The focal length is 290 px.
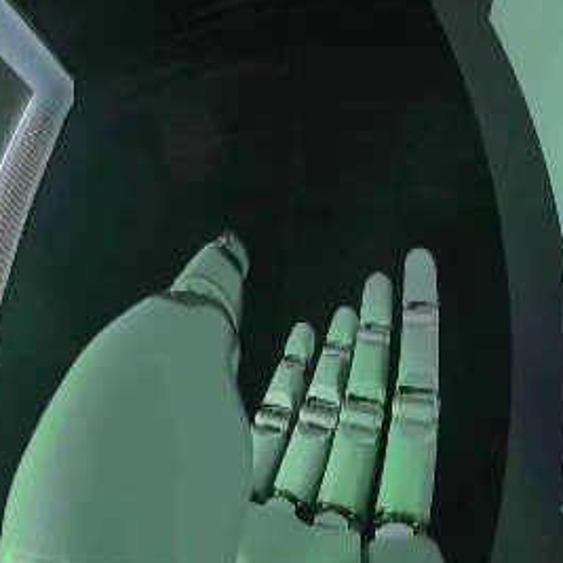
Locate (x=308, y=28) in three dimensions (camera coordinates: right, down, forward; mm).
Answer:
(149, -798, 1007)

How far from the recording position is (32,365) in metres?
0.681

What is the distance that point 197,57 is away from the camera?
109.5 cm

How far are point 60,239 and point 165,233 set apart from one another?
52.0cm

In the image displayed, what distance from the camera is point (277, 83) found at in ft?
2.989

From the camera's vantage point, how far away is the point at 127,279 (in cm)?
72.8

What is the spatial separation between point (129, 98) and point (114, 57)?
0.572 meters

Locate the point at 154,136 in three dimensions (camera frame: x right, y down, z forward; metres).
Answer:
(-0.440, -0.447, 0.950)

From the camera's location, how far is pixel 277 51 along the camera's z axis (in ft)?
3.222

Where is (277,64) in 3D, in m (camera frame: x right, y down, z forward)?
(0.015, -0.626, 0.952)

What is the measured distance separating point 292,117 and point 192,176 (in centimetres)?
33.0

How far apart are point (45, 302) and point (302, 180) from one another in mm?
909

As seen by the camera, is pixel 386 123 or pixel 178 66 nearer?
pixel 386 123

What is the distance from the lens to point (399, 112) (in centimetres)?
77.1

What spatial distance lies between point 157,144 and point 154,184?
6.68 inches

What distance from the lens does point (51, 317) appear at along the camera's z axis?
2.427 feet

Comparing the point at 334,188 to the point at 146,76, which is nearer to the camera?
the point at 334,188

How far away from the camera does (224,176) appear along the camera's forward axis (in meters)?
0.798

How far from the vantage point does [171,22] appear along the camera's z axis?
49.90 inches

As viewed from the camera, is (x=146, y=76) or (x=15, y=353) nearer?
(x=15, y=353)

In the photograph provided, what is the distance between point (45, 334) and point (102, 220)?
1.228 ft
